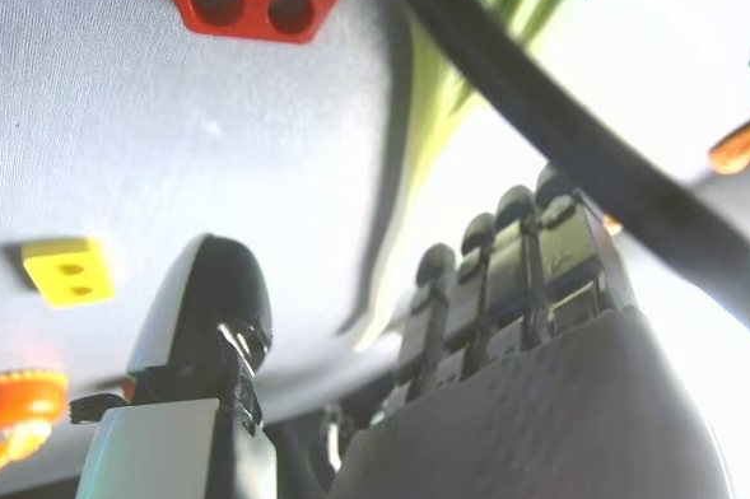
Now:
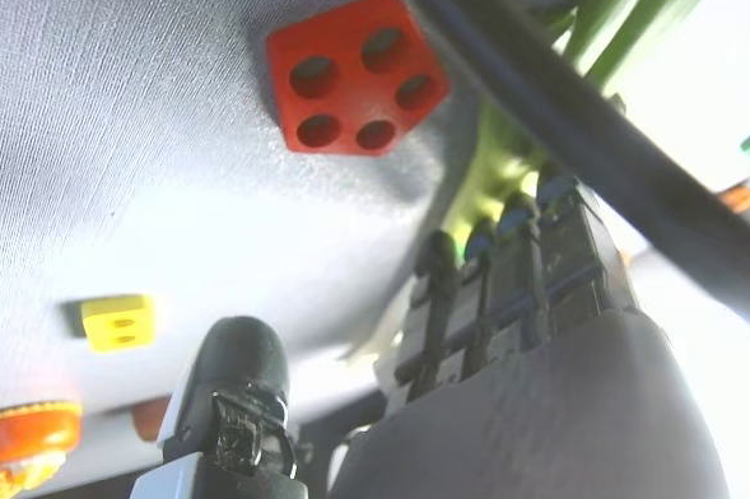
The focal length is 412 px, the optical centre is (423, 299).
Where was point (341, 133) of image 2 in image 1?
[246, 6]
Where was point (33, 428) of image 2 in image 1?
[13, 396]
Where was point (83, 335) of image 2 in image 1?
[33, 286]
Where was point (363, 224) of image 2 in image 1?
[317, 152]
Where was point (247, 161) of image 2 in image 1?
[153, 54]
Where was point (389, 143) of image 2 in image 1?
[310, 25]
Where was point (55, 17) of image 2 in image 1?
out of view
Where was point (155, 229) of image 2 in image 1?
[74, 149]
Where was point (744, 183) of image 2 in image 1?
out of view
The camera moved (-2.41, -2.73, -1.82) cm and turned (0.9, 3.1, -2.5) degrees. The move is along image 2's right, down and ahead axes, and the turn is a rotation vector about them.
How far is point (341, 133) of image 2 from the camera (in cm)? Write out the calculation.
Match in image 1: (246, 6)
Lens distortion: small
With the camera's turn undone = (246, 6) rotated by (-0.9, -3.1, 2.5) degrees = (234, 1)
Shift in y = 1 − 133 = -132 px
Pixels from centre = 1 − 299 = -298 px
Depth = (focal length × move down − pixels from centre × move ahead) ÷ shift = (412 × (-2.73) − (-298) × (-1.82)) ÷ (-132) = (-1124.76 − 542.36) ÷ (-132) = -1667.12 ÷ (-132) = 12.6 cm
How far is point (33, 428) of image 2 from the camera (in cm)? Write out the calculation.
Match in image 1: (13, 396)
Lens distortion: too large to triangulate
Estimated depth ≈ 24.3 cm
